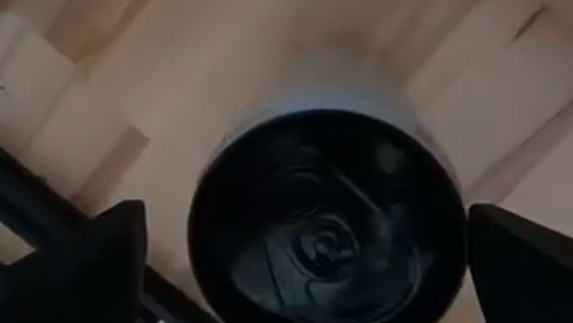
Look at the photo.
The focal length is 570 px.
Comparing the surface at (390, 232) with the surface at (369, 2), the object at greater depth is the surface at (369, 2).
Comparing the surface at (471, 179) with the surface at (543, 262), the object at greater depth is the surface at (471, 179).
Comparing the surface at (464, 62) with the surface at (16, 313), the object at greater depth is the surface at (464, 62).
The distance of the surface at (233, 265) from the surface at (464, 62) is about 6.9 in.
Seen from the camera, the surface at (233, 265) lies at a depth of 3.9 in.
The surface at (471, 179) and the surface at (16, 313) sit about 8.8 in from each other.
